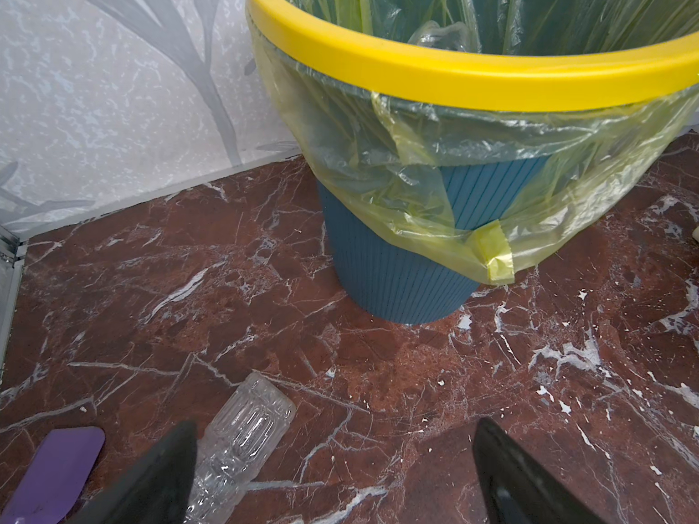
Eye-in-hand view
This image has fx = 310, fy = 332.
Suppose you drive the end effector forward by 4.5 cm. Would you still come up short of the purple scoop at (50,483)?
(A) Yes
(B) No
(A) Yes
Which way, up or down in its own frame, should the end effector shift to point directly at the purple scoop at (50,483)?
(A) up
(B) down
(B) down
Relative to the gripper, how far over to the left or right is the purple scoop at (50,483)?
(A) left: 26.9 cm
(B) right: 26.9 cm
(A) left: 26.9 cm
